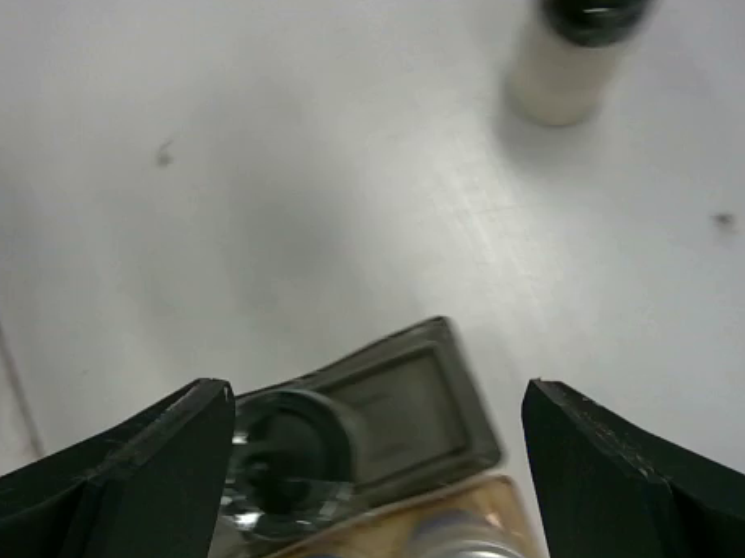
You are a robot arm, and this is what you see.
### Is it a move to the right to line the TCP up with the grey bin located at 421,406?
Yes

### The black-capped bottle located at 286,461 — left of the gripper or not?
Yes

### What depth does the camera see the grey bin located at 421,406 at, in meters? Digits only.
0.375

### Along the gripper's pointing direction, would the black-capped bottle located at 286,461 lie beyond a 0.09 m advance?
No

